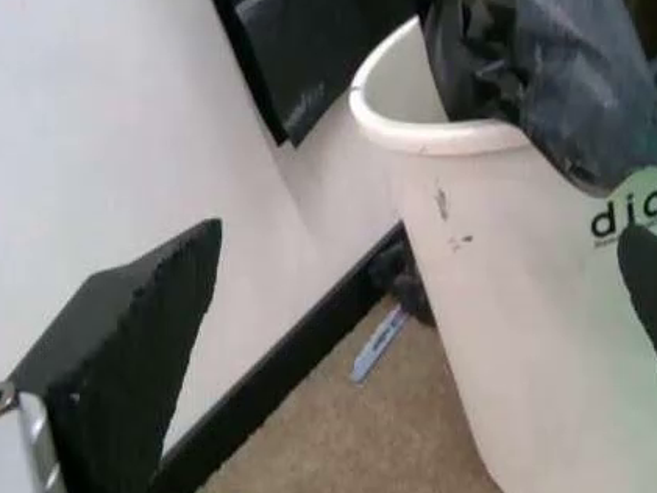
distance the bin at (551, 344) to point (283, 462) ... 336mm
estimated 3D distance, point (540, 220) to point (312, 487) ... 336mm
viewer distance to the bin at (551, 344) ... 284mm
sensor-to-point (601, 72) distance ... 157mm
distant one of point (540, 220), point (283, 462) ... point (283, 462)
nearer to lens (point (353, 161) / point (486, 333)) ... point (486, 333)
